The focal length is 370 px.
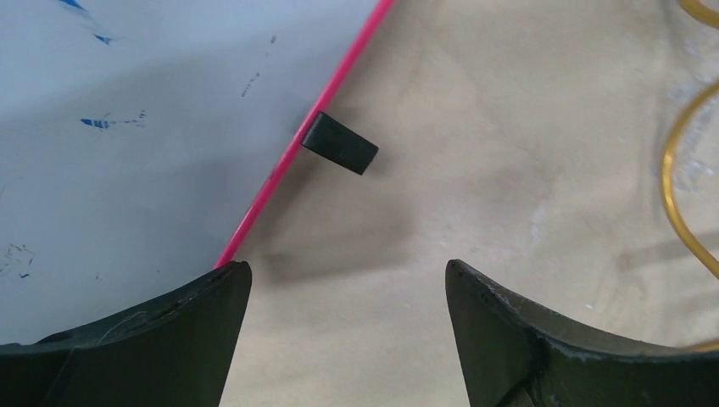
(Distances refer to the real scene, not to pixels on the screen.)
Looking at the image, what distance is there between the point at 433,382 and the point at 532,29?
18.4 centimetres

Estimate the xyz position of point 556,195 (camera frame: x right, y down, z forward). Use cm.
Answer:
(9.7, -0.6, 18.3)

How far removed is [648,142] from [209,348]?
219 millimetres

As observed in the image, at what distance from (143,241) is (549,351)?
0.162 meters

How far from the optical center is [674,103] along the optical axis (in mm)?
181

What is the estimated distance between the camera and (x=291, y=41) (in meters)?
0.150

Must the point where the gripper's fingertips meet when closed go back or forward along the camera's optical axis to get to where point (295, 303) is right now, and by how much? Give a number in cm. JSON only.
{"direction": "forward", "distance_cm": 2.9}

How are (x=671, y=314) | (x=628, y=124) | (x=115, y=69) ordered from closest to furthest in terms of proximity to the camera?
1. (x=115, y=69)
2. (x=628, y=124)
3. (x=671, y=314)

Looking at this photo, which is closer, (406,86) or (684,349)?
(406,86)

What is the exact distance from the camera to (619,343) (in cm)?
6.6

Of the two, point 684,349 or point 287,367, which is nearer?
point 287,367

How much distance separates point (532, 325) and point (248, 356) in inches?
5.74

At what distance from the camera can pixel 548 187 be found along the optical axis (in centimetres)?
18.2

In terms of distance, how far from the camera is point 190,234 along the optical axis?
162 millimetres

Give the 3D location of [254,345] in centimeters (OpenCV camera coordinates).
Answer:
(-5.4, 6.8, 17.9)

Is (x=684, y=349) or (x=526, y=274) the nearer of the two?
(x=526, y=274)

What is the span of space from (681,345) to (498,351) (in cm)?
20.7

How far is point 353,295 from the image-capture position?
0.181 meters

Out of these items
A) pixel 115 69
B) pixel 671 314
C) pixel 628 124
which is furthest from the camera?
pixel 671 314

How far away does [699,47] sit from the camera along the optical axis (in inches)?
6.92

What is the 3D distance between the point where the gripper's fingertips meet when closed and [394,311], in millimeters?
52

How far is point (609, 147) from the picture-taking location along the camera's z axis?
18.1 cm

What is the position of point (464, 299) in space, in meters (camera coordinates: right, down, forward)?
(0.033, 0.031, 0.121)

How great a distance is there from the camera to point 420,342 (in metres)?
0.192

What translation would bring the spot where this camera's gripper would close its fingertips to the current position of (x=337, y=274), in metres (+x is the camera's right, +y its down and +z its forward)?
(-0.005, 0.008, 0.029)

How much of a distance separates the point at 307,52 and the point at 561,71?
0.117 meters

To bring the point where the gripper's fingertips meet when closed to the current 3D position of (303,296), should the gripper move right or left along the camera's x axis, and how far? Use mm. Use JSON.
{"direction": "left", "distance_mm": 22}
